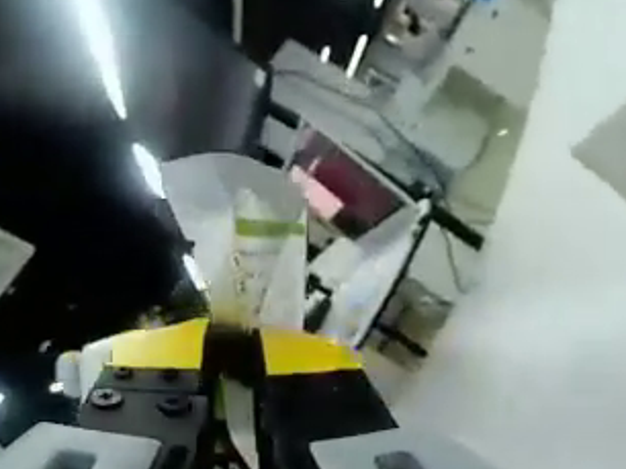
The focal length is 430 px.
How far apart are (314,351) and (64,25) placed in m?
2.64

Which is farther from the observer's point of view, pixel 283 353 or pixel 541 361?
pixel 541 361

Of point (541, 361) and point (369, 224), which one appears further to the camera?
point (369, 224)

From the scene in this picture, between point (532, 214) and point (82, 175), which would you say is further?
point (82, 175)

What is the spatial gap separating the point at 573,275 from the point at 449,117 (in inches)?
128.81

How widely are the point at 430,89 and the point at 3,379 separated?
16.804 feet

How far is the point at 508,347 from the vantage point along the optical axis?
0.46 metres

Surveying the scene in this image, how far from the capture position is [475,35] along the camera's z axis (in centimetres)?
256.4

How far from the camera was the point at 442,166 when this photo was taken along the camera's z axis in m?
3.58

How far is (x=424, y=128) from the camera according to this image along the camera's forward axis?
11.416ft

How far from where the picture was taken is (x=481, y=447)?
0.38 metres

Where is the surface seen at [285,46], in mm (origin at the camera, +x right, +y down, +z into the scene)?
(-290, -2205, 4772)

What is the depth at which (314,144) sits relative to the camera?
73.3 centimetres

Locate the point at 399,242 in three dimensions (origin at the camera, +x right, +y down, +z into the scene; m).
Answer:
(0.145, 0.017, 0.722)

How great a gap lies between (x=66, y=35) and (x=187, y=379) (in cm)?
267.5

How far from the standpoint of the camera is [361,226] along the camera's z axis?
890 mm

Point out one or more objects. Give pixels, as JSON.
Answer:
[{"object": "white table", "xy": [614, 420]}]

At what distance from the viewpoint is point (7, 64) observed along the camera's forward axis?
1.81m
